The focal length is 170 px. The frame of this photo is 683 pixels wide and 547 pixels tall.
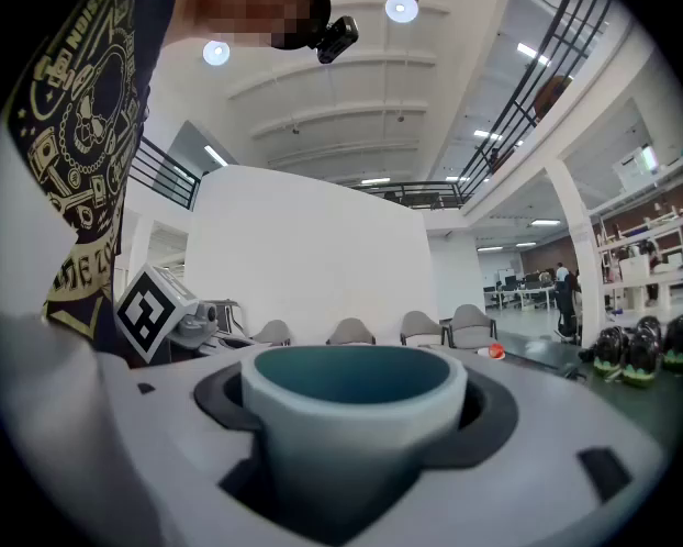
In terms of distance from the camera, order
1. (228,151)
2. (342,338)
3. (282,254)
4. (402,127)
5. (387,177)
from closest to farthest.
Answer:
(342,338) → (282,254) → (228,151) → (402,127) → (387,177)

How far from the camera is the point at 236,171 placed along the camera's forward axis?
233.2 centimetres

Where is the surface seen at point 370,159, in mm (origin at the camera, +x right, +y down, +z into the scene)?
(1046, -4151, 5285)

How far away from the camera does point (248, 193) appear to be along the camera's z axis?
2.22 m

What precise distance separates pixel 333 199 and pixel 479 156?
4041mm

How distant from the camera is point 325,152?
15.772ft

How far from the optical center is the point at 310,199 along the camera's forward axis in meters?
2.09

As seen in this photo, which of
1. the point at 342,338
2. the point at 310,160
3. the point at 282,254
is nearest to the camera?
the point at 342,338

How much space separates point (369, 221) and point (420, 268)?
0.84 meters

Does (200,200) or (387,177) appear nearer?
(200,200)

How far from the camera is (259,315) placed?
6.437 ft

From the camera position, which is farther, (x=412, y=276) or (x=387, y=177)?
(x=387, y=177)

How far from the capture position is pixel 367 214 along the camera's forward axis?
1993 millimetres

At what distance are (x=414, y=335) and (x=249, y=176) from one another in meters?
3.27

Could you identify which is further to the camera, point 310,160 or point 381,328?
point 310,160

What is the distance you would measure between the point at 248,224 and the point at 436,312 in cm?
271.4

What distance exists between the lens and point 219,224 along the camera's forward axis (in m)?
2.21

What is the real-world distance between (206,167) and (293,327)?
6.22 meters

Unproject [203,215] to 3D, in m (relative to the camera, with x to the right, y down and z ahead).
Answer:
(-2.345, -0.960, 2.273)

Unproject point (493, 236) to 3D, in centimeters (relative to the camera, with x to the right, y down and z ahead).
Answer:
(499.5, -118.3, 421.7)

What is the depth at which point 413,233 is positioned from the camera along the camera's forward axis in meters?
1.92

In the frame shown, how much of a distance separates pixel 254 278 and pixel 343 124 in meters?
5.09

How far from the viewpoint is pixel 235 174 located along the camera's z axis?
91.59 inches
